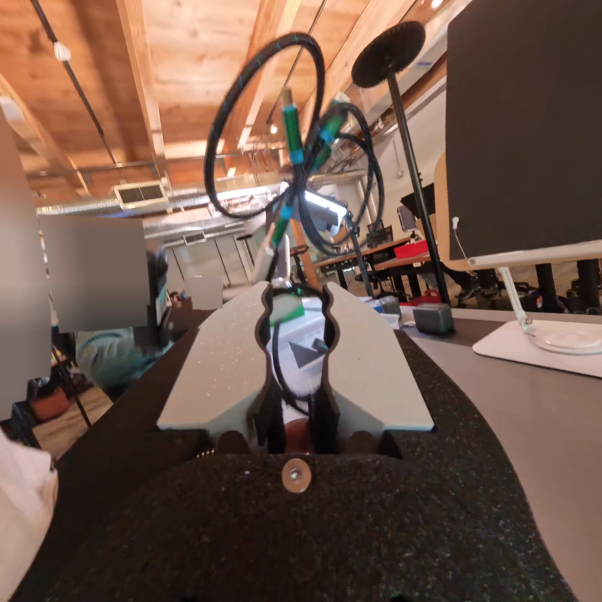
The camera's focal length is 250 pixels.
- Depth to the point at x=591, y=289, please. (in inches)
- Depth: 57.7 in.
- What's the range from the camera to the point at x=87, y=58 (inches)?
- That's 98.1 in.
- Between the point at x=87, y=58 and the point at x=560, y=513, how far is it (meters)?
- The distance is about 4.140 m.
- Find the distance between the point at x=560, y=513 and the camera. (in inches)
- Approximately 7.9 in.
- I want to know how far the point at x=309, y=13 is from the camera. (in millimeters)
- Roughly 2732 mm from the viewpoint.
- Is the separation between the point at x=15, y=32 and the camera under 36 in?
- No.
